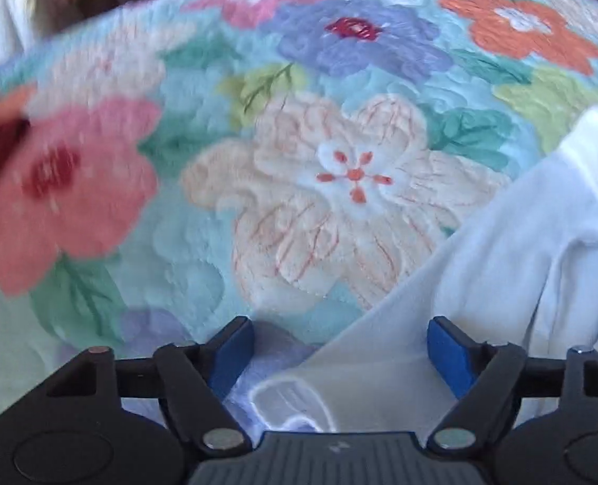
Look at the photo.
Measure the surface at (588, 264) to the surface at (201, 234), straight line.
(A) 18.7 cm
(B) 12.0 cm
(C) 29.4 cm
A
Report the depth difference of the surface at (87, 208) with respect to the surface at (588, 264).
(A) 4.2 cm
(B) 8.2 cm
A
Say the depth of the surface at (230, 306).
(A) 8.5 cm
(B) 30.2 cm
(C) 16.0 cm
C
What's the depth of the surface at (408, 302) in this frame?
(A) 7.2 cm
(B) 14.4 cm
B
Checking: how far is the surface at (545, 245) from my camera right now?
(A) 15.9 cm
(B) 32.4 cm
A
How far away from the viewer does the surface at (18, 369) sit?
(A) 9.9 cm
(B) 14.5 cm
B
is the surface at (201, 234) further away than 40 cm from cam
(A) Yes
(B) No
B
